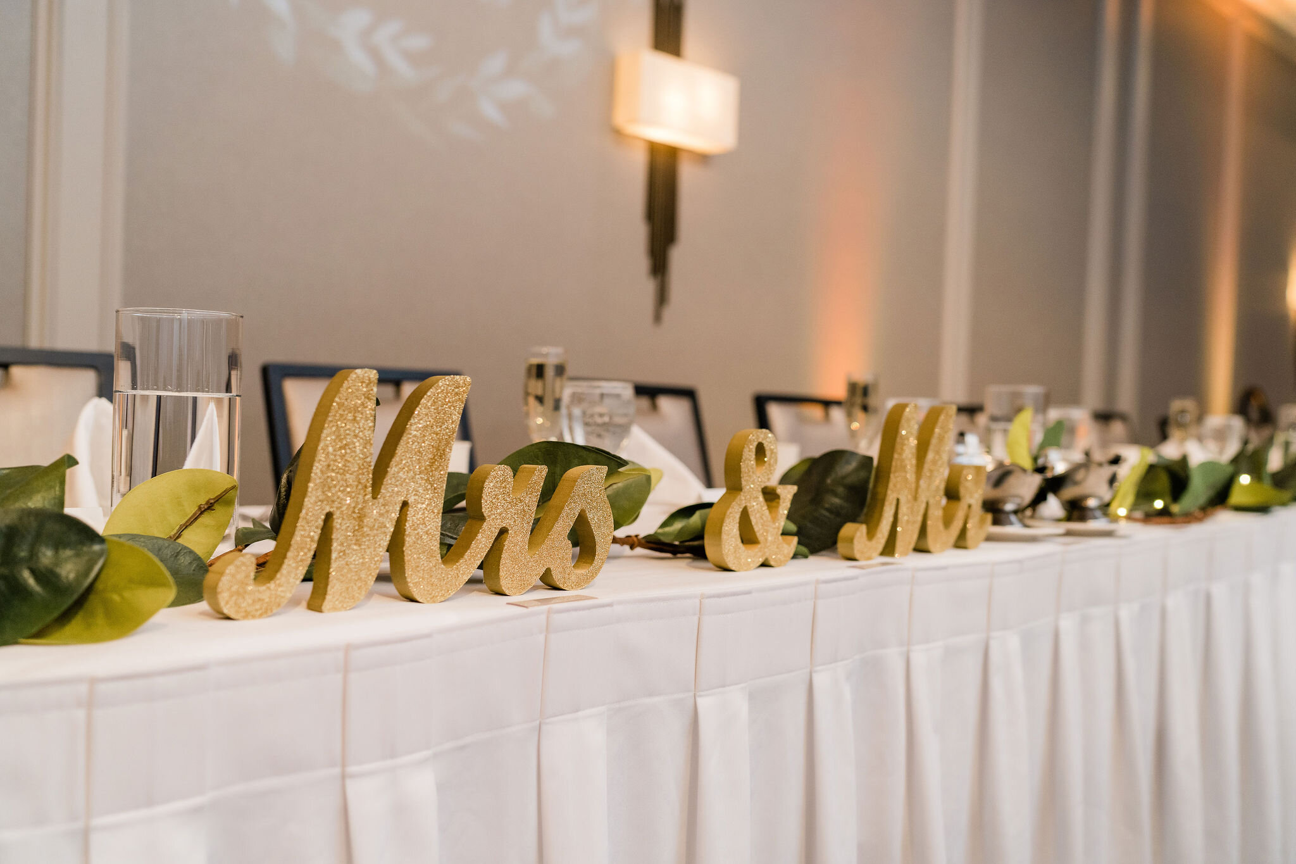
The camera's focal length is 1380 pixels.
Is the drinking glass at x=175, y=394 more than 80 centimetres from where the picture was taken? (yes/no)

yes

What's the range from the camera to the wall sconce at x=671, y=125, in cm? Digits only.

402.8

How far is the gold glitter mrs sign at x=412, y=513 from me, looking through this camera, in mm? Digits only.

1077

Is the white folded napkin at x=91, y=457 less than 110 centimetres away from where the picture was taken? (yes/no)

no

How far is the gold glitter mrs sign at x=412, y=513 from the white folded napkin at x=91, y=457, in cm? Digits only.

71.9

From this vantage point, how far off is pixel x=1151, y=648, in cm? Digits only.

170.1

